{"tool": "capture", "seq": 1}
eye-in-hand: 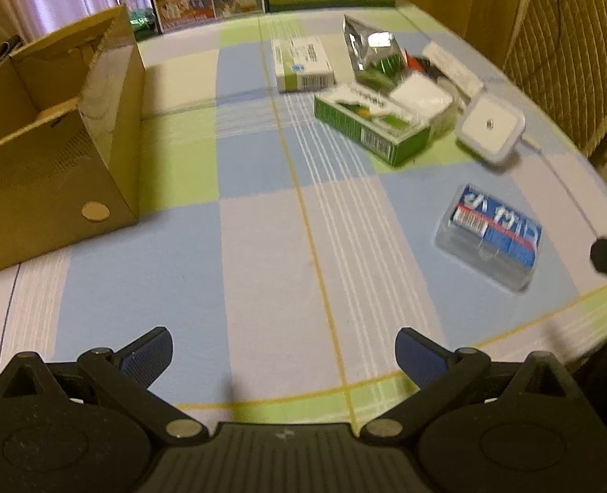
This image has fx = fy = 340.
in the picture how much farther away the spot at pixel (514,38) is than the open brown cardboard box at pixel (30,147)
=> 52.8 cm
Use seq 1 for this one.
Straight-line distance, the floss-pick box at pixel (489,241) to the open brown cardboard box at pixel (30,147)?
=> 32.8 cm
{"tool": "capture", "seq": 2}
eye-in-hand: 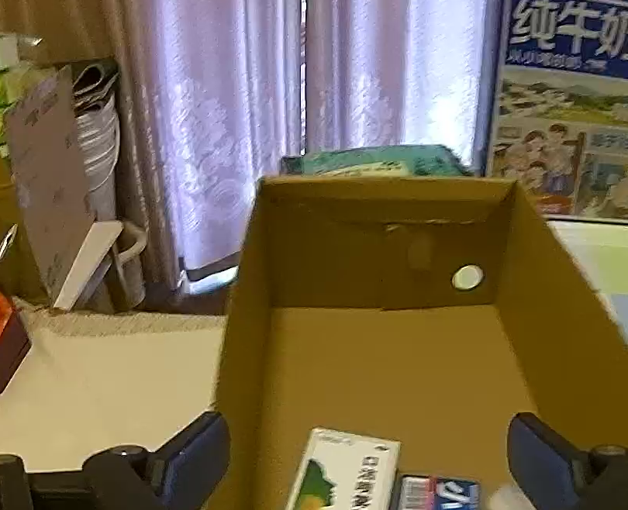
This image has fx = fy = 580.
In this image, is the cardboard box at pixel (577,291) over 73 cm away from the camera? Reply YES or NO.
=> NO
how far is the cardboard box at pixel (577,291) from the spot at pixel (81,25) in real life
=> 161.7 cm
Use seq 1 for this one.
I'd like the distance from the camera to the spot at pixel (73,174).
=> 20.4 cm
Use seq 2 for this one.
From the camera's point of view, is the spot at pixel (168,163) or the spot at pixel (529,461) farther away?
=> the spot at pixel (168,163)
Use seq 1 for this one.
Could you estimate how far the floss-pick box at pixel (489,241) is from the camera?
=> 22.4 cm
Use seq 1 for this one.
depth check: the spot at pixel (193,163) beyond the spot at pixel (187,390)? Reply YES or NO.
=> YES
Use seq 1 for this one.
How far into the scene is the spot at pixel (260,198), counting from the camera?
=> 29.6 cm
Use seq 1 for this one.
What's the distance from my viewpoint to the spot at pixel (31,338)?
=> 21.6 cm
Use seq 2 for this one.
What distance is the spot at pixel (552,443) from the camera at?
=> 10.4 cm
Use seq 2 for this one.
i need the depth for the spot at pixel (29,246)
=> 99.7 cm
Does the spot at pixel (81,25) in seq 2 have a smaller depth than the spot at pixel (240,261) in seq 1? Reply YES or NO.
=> NO
